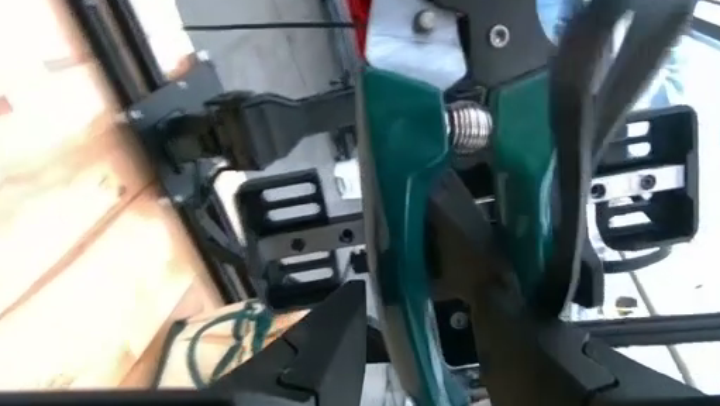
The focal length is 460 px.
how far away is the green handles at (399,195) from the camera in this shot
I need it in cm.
10.5 cm
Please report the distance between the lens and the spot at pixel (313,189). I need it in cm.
19.3 cm
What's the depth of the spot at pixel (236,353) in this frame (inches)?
19.0 in
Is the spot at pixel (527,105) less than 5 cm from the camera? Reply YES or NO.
NO
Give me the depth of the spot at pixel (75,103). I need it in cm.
46.3 cm
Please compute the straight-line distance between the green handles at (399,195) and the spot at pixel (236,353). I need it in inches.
17.1 in
